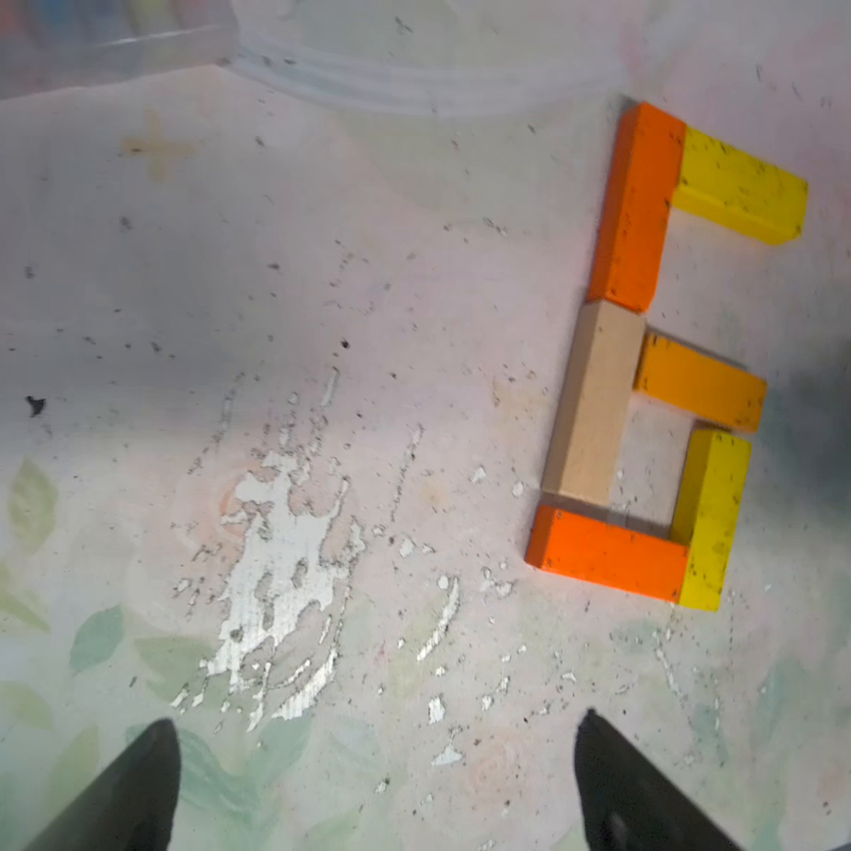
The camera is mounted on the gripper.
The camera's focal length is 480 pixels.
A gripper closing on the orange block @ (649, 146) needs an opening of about 3 cm.
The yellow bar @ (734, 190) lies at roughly 24 cm from the camera.
